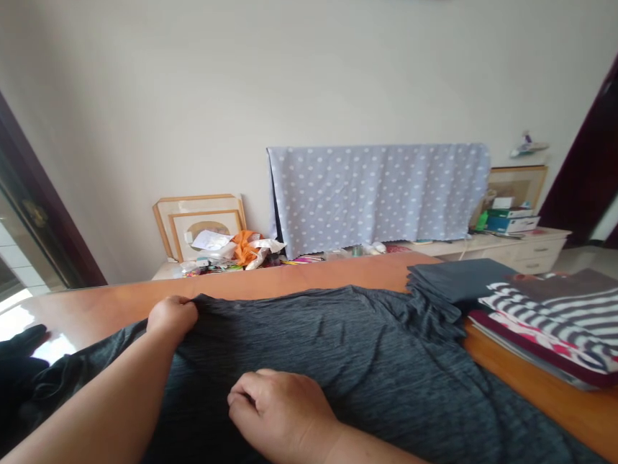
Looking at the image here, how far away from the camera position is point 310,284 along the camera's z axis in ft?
1.94

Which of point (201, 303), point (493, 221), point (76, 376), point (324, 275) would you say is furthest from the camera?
point (493, 221)

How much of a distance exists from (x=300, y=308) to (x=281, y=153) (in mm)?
922

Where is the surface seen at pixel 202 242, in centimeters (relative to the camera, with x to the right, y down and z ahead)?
(-62.1, 8.0, 126.8)

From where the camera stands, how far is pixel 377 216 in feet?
4.74

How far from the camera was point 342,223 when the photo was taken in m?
1.37

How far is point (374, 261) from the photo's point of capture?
766mm

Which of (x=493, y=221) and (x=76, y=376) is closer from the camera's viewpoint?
(x=76, y=376)

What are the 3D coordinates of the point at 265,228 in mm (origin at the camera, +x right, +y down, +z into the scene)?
(-263, -25, 1349)

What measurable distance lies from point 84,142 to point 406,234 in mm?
1857

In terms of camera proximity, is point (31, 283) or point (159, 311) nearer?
point (159, 311)

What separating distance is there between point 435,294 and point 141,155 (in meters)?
1.48

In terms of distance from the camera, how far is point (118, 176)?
1.12 m

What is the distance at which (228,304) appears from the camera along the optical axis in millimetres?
463

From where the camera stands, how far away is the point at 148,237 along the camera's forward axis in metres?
1.25

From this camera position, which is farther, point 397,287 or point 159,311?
point 397,287

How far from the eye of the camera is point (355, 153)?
1224 millimetres

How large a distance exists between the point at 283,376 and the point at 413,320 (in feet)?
0.98

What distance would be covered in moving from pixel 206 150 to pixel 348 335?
4.263 ft

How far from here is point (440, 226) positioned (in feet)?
5.36

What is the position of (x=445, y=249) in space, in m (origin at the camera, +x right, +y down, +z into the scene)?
(0.842, 0.150, 1.538)

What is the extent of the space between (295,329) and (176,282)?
15.34 inches

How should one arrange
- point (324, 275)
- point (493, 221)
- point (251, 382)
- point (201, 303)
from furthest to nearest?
point (493, 221)
point (324, 275)
point (201, 303)
point (251, 382)
